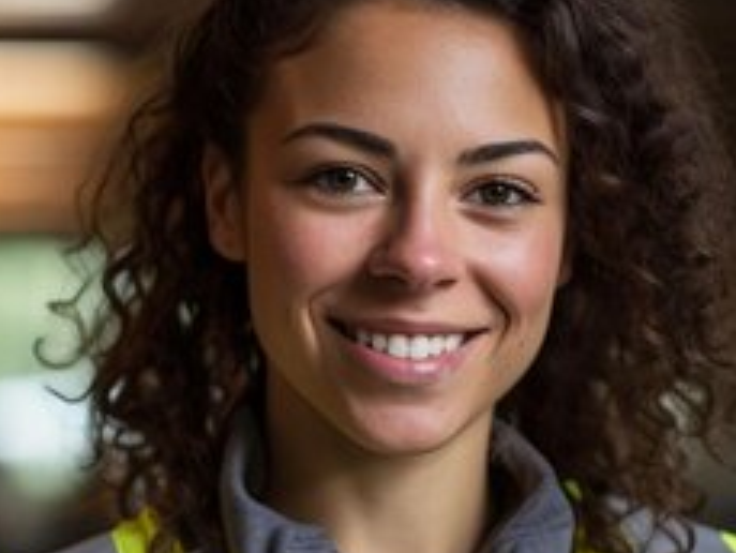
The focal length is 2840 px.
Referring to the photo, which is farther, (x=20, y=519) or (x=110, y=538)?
(x=20, y=519)

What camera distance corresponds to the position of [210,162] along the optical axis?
6.18ft

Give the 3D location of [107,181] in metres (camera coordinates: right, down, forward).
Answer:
(-0.19, -0.07, 2.06)

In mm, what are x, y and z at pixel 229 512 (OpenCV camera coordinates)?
(-87, 150, 1803)

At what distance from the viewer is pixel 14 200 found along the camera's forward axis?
29.9m

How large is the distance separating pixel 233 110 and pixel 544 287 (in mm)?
236

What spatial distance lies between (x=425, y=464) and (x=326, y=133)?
0.25 meters

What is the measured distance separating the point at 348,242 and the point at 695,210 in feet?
1.03

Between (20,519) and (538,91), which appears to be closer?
(538,91)

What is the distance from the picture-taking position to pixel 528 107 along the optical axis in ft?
5.85

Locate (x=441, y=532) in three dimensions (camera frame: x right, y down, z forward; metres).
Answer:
(0.05, 0.17, 1.87)

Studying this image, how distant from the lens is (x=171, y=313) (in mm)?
1974

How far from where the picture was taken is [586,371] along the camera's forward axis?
2.00 m

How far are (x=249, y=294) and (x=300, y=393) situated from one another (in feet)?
0.37

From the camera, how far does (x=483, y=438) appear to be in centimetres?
189

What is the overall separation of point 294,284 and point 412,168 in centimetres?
10

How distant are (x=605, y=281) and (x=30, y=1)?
21.1 meters

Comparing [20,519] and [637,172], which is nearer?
[637,172]

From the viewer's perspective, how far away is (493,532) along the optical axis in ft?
6.08

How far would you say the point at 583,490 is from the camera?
197cm

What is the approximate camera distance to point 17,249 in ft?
102
